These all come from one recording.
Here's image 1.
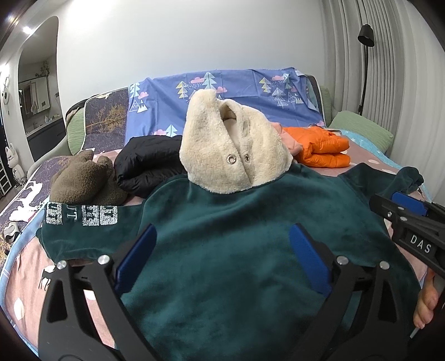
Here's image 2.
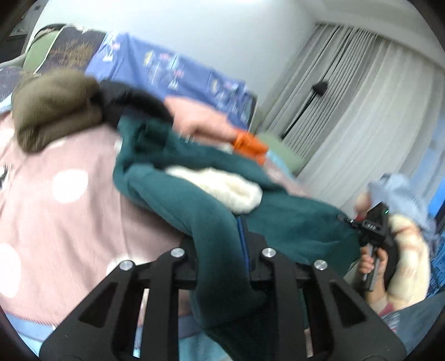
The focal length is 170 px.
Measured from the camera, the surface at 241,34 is 117.4 cm away.
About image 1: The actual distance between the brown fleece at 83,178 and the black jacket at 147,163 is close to 15.8 cm.
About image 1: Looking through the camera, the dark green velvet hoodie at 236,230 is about 28.9 cm away.
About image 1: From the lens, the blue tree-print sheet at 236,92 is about 107.6 cm away.
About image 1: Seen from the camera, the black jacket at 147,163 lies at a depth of 35.4 cm.
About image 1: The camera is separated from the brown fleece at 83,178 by 28.2 cm.
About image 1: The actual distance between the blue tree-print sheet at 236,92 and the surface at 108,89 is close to 107.7 cm.
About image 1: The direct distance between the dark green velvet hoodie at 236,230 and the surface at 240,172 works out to 10.6 cm.
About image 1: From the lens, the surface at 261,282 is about 20.6 cm away.
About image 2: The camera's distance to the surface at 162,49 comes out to 92.4 cm.
